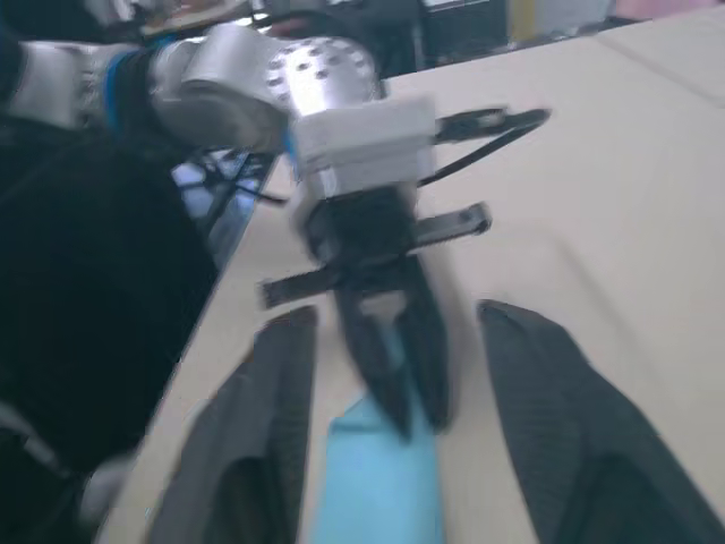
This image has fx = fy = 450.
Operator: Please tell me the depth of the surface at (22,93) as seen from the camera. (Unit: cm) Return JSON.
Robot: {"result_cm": 24.1}
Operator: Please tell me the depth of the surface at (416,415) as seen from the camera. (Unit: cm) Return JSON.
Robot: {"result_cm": 17.6}
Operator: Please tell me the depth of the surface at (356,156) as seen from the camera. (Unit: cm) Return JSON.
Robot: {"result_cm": 14.7}
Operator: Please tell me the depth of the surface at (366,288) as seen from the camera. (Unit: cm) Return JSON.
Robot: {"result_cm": 18.6}
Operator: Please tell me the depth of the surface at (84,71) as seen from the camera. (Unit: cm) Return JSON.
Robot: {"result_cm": 26.6}
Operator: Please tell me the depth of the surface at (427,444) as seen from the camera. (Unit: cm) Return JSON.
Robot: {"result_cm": 17.1}
